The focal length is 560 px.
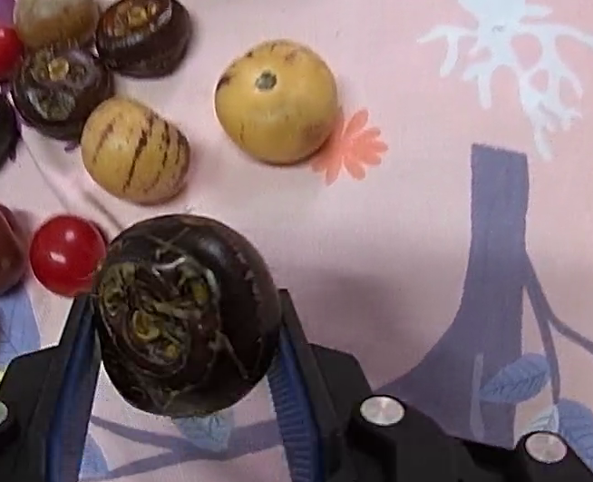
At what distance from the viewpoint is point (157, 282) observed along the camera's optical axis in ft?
0.329

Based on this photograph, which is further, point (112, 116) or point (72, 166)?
point (72, 166)

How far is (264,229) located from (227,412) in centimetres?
6.9

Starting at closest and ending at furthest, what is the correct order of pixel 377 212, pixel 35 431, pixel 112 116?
pixel 35 431
pixel 112 116
pixel 377 212

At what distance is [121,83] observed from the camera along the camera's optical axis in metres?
0.233

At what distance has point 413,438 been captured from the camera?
0.259ft

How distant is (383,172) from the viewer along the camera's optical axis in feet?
0.689

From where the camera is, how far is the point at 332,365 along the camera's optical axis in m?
0.099

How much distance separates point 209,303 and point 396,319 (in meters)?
0.110

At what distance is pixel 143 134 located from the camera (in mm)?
185

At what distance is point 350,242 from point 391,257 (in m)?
0.016

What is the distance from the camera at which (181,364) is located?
0.102 m

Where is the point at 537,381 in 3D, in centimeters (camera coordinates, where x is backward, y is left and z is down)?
(-18.4, -8.8, 5.2)

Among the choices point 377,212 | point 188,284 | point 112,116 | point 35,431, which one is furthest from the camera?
point 377,212

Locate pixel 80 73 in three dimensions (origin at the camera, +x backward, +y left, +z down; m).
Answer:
(-0.213, 0.090, -0.070)

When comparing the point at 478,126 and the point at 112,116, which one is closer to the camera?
the point at 112,116

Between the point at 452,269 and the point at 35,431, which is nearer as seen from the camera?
the point at 35,431

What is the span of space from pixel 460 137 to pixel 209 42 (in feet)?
0.384

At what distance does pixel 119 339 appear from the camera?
0.340 feet

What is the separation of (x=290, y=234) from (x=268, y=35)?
9.1 cm

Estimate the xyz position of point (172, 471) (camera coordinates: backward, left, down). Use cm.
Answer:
(-18.6, 4.1, 8.4)

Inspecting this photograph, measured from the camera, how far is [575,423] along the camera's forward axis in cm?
17.9

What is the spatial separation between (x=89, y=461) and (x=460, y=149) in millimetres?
184
